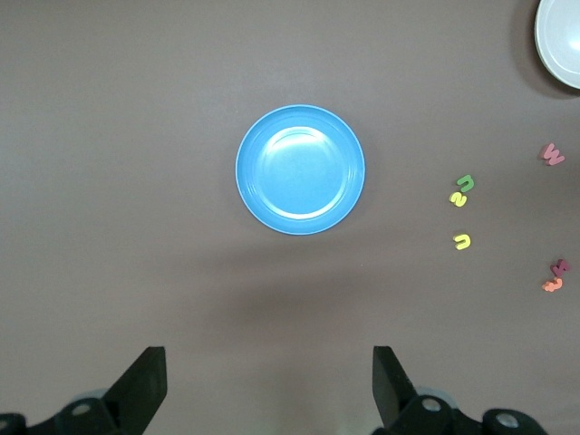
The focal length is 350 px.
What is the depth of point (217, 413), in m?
0.630
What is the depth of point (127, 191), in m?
0.560
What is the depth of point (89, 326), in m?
0.597
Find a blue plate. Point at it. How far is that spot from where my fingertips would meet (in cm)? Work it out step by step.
Where the fingertips would meet: pixel (270, 354), depth ~ 16.4 cm
Blue plate: pixel (301, 159), depth ~ 55.2 cm
Forward = object depth - fingertip depth = 55.2 - 16.4 = 38.8 cm
Right of the fingertips ~ 2.4 cm
Down from the fingertips ~ -16.0 cm
Straight-line distance = sqrt(forward**2 + right**2 + down**2) = sqrt(38.8**2 + 2.4**2 + (-16.0)**2) = 42.0 cm
